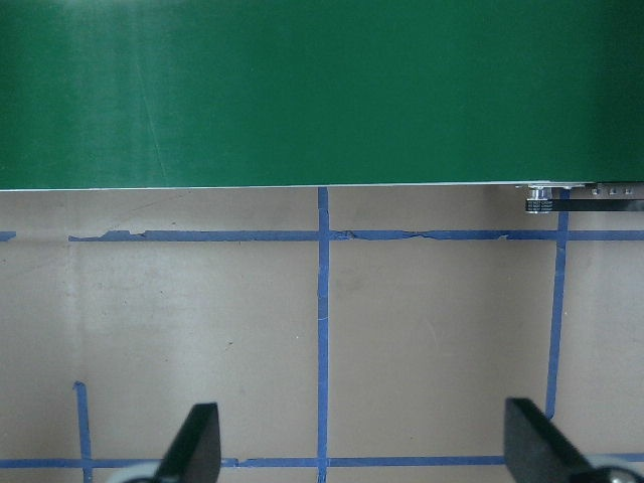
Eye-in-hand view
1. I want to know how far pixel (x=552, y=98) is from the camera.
Depth: 14.8 inches.
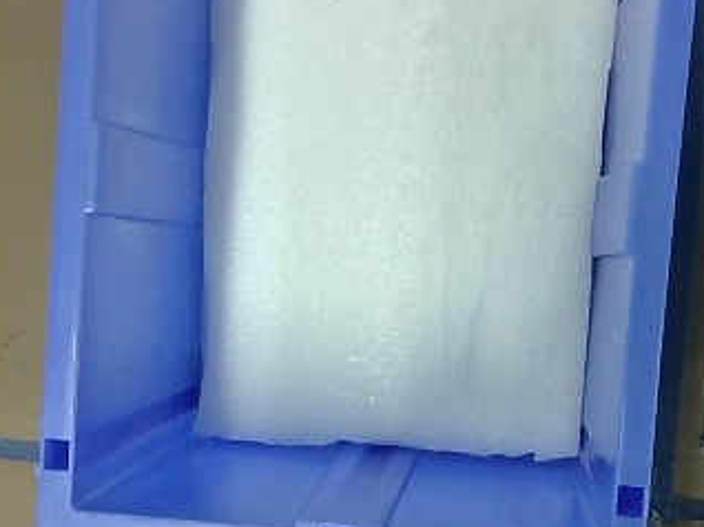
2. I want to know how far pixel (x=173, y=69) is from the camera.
Depth: 16.3 inches.
